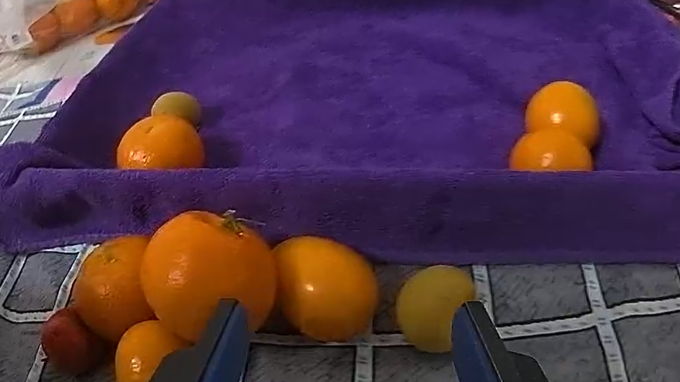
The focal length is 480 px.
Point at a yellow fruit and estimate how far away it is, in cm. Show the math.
Position in the image: (433, 293)
Opposite edges: (413, 345), (449, 266)
Size in the image = sqrt((449 - 413)^2 + (345 - 266)^2) = 87 px
Real size ≈ 2.7 cm
Depth = focal length * real size / size in the image = 480 * 2.7 / 87 = 14.9 cm
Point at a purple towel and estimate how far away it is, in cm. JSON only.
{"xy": [364, 102], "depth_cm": 24.1}
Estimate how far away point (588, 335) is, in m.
0.143
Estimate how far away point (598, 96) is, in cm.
22.6
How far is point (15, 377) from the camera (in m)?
0.142
